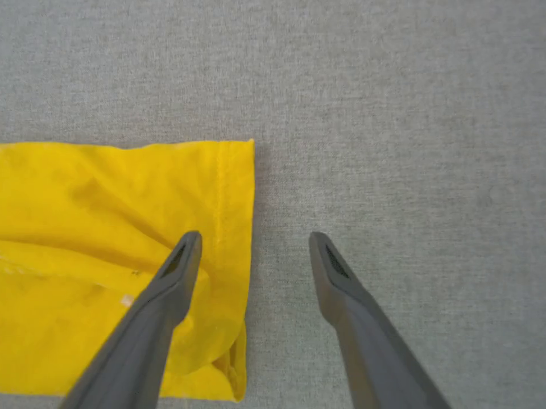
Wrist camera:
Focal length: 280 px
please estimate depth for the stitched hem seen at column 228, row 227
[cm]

13.3 cm.

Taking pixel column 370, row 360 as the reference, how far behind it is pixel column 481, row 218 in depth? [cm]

6.9 cm.

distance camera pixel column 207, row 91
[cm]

14.9 cm.

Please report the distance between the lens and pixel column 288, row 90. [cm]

14.6 cm.

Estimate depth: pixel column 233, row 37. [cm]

15.4 cm.

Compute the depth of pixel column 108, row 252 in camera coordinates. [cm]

13.4 cm.

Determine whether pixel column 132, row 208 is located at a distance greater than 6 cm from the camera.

Yes.

